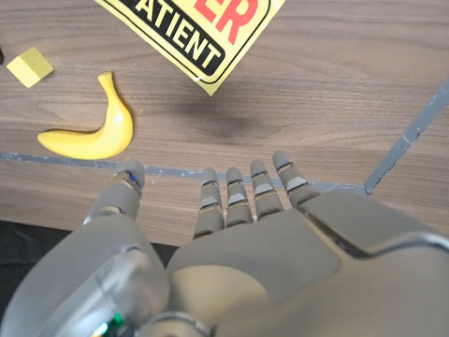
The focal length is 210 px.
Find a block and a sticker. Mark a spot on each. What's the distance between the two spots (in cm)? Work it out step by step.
Block: pixel (29, 66), depth ≈ 22.4 cm
Sticker: pixel (201, 34), depth ≈ 19.9 cm
Offset in the image plane ≈ 18.7 cm
Depth offset = 22.4 − 19.9 = 2.5 cm
Total distance = √(offset in the image plane² + depth offset²) = √(18.7² + 2.5²) = 18.9 cm
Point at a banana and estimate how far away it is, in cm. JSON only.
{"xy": [114, 128], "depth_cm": 26.3}
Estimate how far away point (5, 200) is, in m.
0.498
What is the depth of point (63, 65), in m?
0.242
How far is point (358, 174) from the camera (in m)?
0.290
